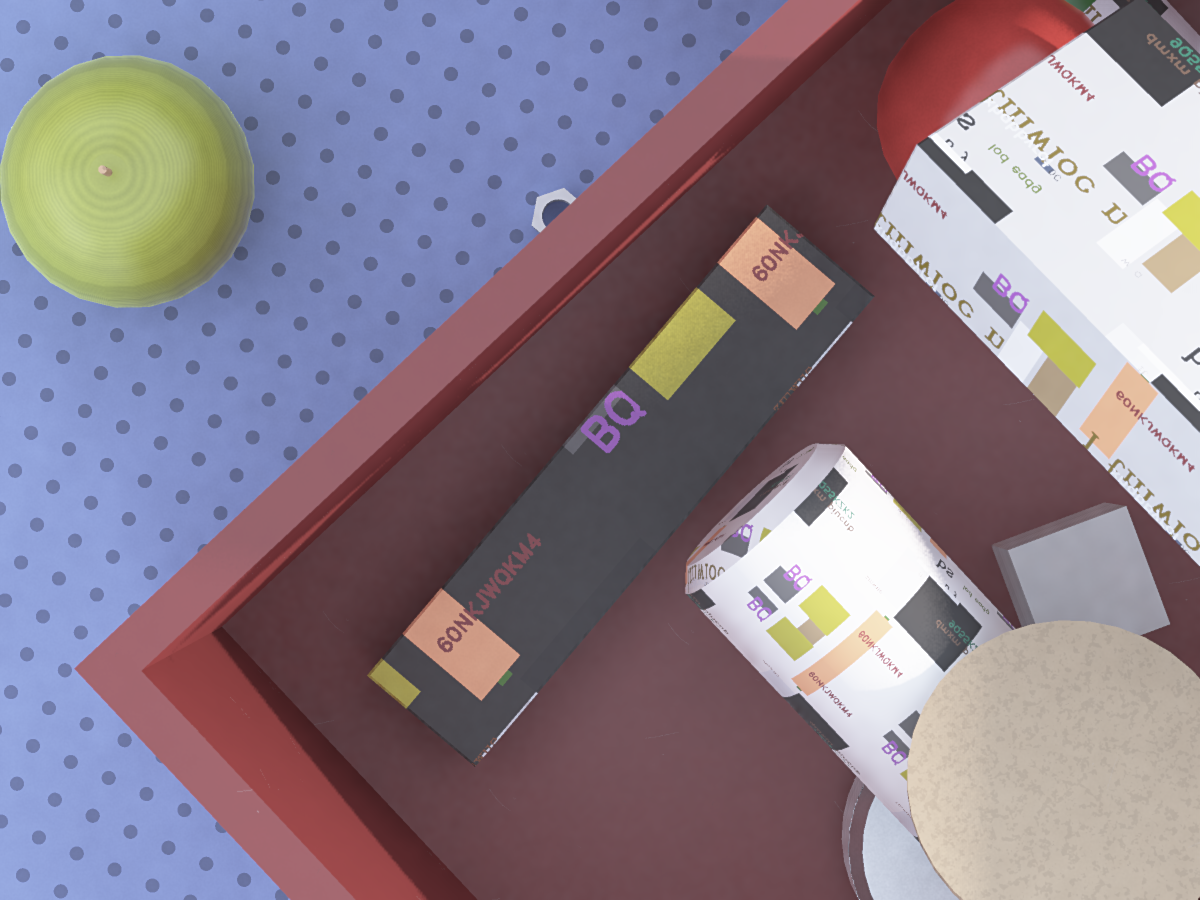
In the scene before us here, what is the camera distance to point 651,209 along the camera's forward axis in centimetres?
85.8

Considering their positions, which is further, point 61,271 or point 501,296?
point 61,271

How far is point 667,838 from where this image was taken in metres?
0.95

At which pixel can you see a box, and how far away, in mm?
[620, 485], 910 mm

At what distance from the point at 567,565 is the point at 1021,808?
16.8 cm

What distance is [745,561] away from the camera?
2.772 ft

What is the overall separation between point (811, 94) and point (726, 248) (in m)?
0.06

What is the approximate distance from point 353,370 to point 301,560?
0.06 meters

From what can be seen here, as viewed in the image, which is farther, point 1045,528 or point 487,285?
point 1045,528

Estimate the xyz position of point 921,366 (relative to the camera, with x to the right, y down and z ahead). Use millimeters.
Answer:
(105, -27, 949)

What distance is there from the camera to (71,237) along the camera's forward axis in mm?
884

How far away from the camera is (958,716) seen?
83.9cm

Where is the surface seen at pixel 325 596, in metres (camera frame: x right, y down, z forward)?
(-0.090, 0.048, 0.950)

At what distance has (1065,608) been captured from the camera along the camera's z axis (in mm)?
910

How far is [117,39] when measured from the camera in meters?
0.95

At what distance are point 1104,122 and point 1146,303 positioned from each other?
0.06m

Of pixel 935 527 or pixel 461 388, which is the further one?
pixel 935 527

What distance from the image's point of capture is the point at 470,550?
37.39 inches
